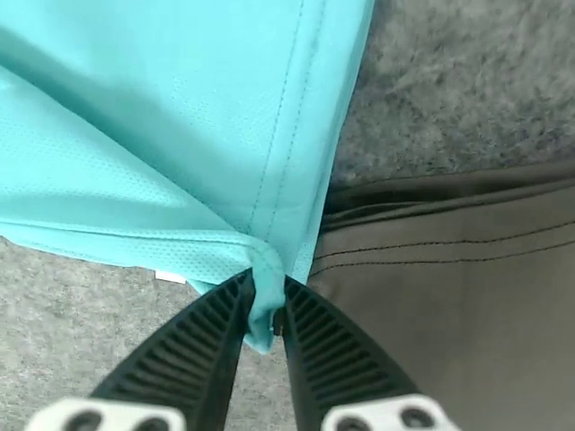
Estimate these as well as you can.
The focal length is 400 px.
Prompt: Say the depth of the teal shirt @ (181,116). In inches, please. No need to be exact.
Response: Maybe 6 in.

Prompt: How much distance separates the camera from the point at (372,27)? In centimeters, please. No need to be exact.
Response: The point at (372,27) sits about 14 cm away.

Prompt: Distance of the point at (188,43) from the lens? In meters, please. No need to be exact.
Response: It's 0.13 m away.

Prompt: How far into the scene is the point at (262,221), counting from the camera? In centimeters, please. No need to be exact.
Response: 15 cm.

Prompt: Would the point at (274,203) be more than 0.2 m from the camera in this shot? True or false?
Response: False

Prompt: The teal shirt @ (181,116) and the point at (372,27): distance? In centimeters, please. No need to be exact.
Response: About 7 cm apart.

